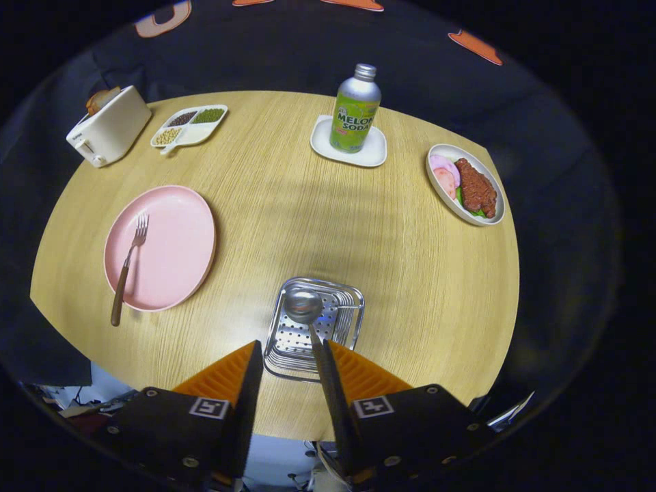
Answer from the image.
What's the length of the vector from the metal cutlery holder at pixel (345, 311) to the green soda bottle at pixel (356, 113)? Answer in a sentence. The metal cutlery holder at pixel (345, 311) and the green soda bottle at pixel (356, 113) are 30.5 centimeters apart.
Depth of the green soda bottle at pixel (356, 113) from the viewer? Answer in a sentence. The green soda bottle at pixel (356, 113) appears at a camera distance of 26.2 centimeters.
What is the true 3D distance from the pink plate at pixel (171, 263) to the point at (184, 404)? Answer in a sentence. Measured in 3D, the distance from the pink plate at pixel (171, 263) to the point at (184, 404) is 26.2 centimeters.
